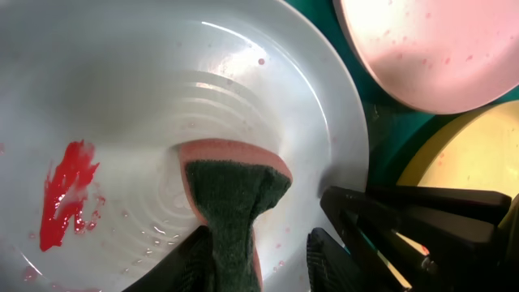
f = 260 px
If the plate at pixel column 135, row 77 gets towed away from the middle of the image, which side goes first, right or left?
left
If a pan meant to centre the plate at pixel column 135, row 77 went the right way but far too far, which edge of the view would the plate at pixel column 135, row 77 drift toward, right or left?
right
